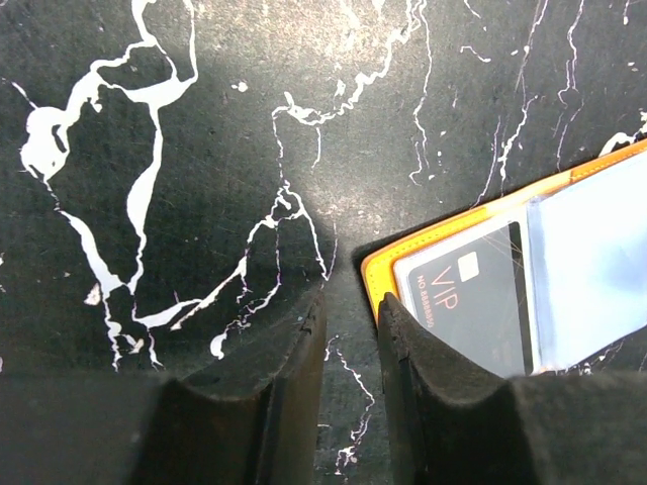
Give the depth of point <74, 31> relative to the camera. 12.3 cm
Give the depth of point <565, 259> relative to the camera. 18.9 cm
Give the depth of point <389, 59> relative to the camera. 14.6 cm
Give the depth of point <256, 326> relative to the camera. 16.8 cm
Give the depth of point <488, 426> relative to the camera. 3.9 cm
